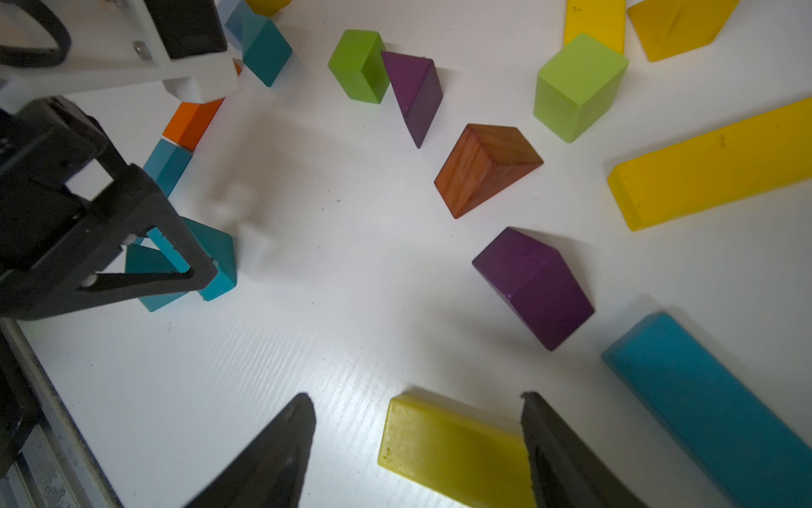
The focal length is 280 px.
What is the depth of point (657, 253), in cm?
13.8
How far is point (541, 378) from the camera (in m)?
0.139
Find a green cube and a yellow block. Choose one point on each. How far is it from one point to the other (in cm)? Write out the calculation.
Green cube: pixel (579, 78), depth ≈ 14.2 cm
Yellow block: pixel (748, 159), depth ≈ 12.4 cm
Offset across the image ≈ 7.7 cm
Depth offset = 14.2 − 12.4 = 1.8 cm
Total distance = √(offset across the image² + depth offset²) = √(7.7² + 1.8²) = 7.9 cm
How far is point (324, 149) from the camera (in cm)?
22.0
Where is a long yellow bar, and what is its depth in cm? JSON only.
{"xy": [596, 18], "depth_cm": 16.5}
